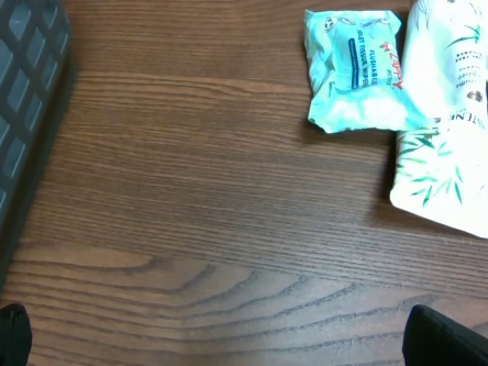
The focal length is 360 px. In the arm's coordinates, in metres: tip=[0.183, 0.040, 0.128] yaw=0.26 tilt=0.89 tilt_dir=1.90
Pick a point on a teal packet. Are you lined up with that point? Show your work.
Teal packet: at (359, 99)
Going straight down, the gripper lands at: (227, 346)
Gap right in the image ≈ 0.096 m
Gap up in the image ≈ 0.159 m
Image right, in the arm's axes = (cos(yaw), sin(yaw)) = (cos(0.26), sin(0.26)) = (0.966, 0.257)
Image up, in the arm's axes = (-sin(yaw), cos(yaw)) = (-0.257, 0.966)
Move = gap right · image right + gap up · image up = 0.096 · (0.966, 0.257) + 0.159 · (-0.257, 0.966) = (0.052, 0.178) m
New position = tip + move = (0.183, 0.040) + (0.052, 0.178) = (0.235, 0.218) m
Length of the move = √(0.052² + 0.178²) = 0.185 m
Lined up (within 0.02 m)? 0.185 ≥ 0.02, so no
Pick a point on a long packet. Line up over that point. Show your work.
Long packet: at (441, 190)
Going straight down, the gripper lands at: (227, 346)
Gap right in the image ≈ 0.138 m
Gap up in the image ≈ 0.091 m
Image right, in the arm's axes = (cos(yaw), sin(yaw)) = (cos(0.26), sin(0.26)) = (0.966, 0.257)
Image up, in the arm's axes = (-sin(yaw), cos(yaw)) = (-0.257, 0.966)
Move = gap right · image right + gap up · image up = 0.138 · (0.966, 0.257) + 0.091 · (-0.257, 0.966) = (0.110, 0.123) m
New position = tip + move = (0.183, 0.040) + (0.110, 0.123) = (0.293, 0.163) m
Length of the move = √(0.110² + 0.123²) = 0.165 m
Already lined up (within 0.02 m)? 0.165 ≥ 0.02, so no
